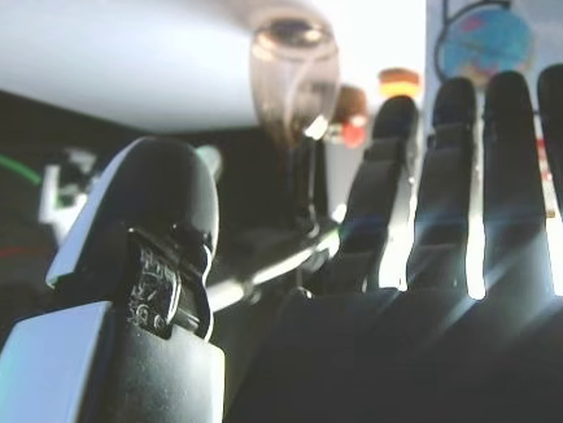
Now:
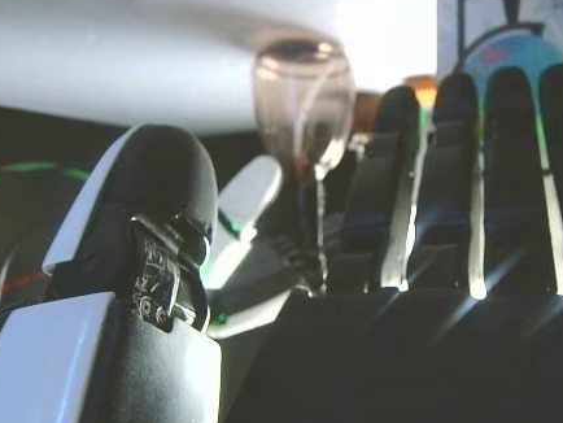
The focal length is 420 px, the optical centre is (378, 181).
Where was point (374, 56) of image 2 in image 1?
[360, 45]
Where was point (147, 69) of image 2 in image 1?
[142, 47]
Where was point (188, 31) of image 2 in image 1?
[196, 5]
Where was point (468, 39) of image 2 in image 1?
[451, 11]
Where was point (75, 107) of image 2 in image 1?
[52, 91]
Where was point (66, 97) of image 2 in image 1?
[47, 79]
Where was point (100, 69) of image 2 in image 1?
[95, 44]
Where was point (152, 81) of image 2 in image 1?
[143, 62]
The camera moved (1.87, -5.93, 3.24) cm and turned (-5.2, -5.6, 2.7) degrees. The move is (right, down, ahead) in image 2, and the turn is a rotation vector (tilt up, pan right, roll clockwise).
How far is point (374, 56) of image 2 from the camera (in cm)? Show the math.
Match in image 1: (360, 45)
Lens distortion: small
With the camera's turn undone = (360, 45) rotated by (5.2, 5.6, -2.7) degrees = (394, 2)
Disparity in y = 2 − 56 = -54 px
Pixels from centre = 2 − 181 = -179 px
Depth = (focal length × move down − pixels from centre × move ahead) / disparity = (420 × (-5.93) − (-179) × 3.24) / (-54) = (-2490.6 − (-579.96)) / (-54) = -1910.64 / (-54) = 35.4 cm
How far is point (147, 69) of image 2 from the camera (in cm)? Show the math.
Match in image 1: (142, 47)
Lens distortion: small
With the camera's turn undone = (142, 47) rotated by (5.2, 5.6, -2.7) degrees = (180, 22)
Disparity in y = 22 − 69 = -47 px
Pixels from centre = 22 − 181 = -159 px
Depth = (focal length × move down − pixels from centre × move ahead) / disparity = (420 × (-5.93) − (-159) × 3.24) / (-47) = (-2490.6 − (-515.16)) / (-47) = -1975.44 / (-47) = 42.0 cm
